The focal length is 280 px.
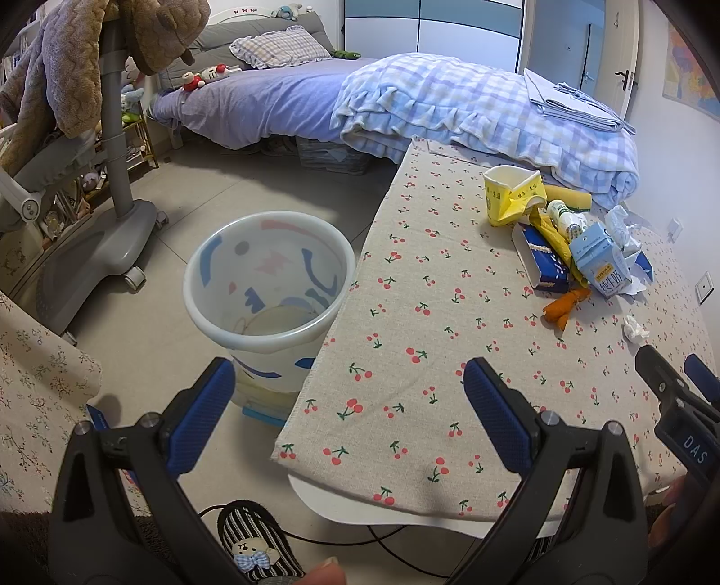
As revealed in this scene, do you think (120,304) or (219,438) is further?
(120,304)

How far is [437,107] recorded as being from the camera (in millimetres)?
456

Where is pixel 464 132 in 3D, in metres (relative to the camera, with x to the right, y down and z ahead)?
(0.221, -0.288, 0.439)

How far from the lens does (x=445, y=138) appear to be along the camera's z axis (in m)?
0.47

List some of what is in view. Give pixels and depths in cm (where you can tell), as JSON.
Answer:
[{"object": "grey wheeled stand", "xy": [113, 212]}, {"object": "slipper", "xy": [257, 545]}, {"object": "patterned white bin", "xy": [268, 288], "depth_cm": 41.9}]

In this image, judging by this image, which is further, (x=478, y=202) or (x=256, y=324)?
(x=256, y=324)

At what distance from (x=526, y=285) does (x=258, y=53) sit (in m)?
1.76

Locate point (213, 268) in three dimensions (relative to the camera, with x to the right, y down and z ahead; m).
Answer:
(-0.166, -0.018, 0.311)

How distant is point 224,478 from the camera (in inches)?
14.41

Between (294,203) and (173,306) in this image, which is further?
(294,203)

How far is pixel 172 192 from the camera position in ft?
3.25

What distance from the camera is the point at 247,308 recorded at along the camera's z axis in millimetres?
413

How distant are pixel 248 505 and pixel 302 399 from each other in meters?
0.34

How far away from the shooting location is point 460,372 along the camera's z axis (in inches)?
7.73

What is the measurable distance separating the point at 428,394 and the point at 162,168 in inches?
65.34

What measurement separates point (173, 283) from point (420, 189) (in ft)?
2.18

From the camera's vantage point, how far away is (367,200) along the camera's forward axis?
902 millimetres

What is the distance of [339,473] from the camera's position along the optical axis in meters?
0.14
